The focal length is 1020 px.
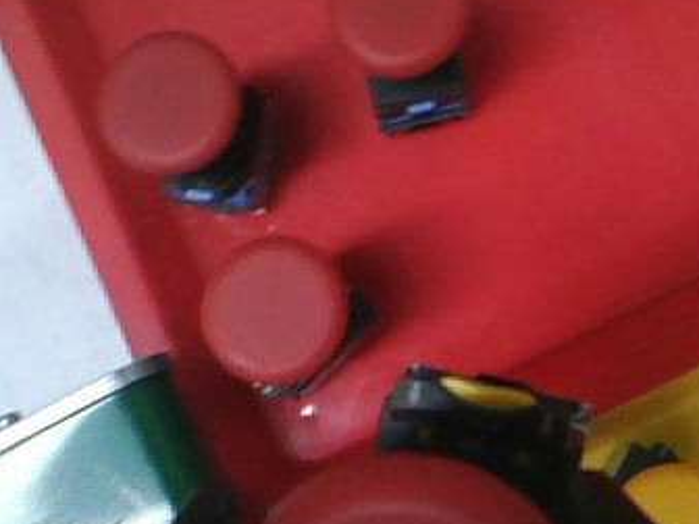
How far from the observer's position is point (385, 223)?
338 mm

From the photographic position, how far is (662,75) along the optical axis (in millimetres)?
337

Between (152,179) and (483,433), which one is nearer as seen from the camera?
(483,433)

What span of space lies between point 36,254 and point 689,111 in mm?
225

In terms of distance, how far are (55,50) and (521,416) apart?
27.2 cm

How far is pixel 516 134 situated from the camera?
33.9 cm

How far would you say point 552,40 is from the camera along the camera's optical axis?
34.3 cm

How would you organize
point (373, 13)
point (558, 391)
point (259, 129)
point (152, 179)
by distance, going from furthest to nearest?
point (152, 179), point (259, 129), point (558, 391), point (373, 13)

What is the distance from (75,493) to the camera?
0.269m

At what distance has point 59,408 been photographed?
0.272m

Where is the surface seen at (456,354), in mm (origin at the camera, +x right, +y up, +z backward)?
(35, -30, -330)

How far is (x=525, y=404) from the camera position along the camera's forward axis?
108 millimetres

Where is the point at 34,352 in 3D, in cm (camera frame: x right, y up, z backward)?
(-10.6, -3.1, -35.0)

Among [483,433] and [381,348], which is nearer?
[483,433]

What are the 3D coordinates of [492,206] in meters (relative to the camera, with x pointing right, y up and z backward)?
(0.047, 0.018, -0.336)

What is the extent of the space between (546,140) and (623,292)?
2.23 inches

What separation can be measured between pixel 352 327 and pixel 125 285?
0.072 m

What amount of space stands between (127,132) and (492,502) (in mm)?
204

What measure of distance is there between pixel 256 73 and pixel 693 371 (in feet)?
0.576

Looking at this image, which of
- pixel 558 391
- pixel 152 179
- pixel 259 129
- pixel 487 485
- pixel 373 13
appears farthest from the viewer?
pixel 152 179

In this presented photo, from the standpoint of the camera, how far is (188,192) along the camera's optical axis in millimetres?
316

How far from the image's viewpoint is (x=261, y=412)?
33.1cm

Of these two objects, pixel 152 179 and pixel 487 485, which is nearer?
pixel 487 485
